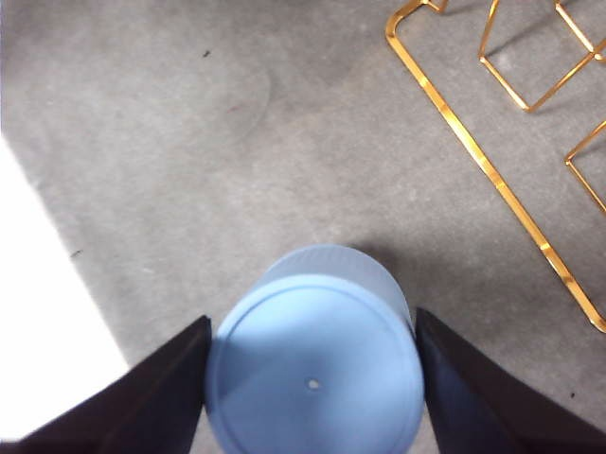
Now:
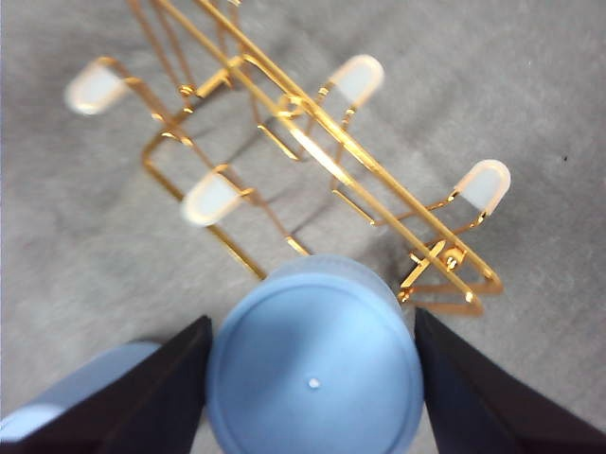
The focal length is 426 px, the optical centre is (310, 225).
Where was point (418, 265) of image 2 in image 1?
out of view
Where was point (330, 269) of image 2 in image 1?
moved
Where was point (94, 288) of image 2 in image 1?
[300, 175]
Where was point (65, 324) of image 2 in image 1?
[261, 210]
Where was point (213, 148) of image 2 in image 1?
[481, 29]
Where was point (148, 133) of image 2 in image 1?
[400, 0]
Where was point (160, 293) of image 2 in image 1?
[378, 199]
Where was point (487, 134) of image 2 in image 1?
out of view
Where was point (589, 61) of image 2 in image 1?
out of view
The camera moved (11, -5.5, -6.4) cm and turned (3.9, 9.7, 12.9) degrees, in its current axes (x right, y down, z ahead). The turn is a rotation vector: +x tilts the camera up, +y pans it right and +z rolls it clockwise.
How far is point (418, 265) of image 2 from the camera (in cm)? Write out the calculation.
Same point in image 1: out of view, so can't triangulate
Estimated depth ≈ 33.7 cm
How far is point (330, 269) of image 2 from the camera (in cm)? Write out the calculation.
Same point in image 1: it moved, so can't triangulate
Estimated depth ≈ 11.5 cm
